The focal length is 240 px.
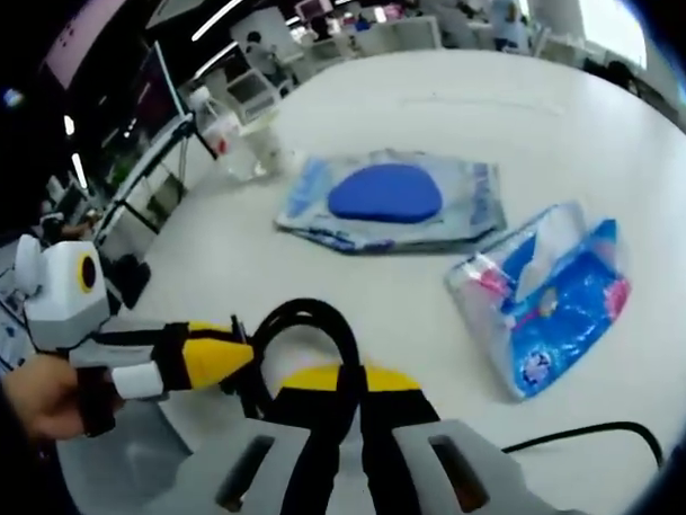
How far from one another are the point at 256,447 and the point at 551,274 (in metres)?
0.147

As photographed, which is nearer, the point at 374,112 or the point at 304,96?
the point at 374,112

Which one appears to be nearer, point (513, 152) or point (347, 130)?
point (513, 152)

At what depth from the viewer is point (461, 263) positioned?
16.1 centimetres

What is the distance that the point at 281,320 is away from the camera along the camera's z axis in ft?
0.543

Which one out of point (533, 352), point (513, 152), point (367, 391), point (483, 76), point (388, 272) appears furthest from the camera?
point (483, 76)

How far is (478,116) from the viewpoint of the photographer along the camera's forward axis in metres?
0.259

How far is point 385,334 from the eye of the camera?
0.154m

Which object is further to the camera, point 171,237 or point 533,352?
point 171,237

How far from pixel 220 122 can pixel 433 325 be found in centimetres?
36.5

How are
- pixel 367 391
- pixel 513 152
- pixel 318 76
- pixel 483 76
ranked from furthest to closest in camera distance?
pixel 318 76
pixel 483 76
pixel 513 152
pixel 367 391

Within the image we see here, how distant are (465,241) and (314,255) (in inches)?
5.08

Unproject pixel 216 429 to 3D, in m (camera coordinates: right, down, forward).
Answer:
(-0.112, 0.151, 0.147)

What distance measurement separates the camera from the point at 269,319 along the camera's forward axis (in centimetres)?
16.9

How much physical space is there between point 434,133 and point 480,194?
145mm

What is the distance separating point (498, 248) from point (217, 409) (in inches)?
10.65

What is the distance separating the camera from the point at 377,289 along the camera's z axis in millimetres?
175

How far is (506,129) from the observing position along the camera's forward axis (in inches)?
8.91

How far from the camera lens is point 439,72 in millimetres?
408

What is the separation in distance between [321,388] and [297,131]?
45.0 cm

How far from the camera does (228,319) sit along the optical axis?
0.211 m

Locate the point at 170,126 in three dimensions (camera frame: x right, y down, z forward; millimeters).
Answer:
(-433, -328, 413)

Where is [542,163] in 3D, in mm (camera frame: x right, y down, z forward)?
(218, -104, 178)
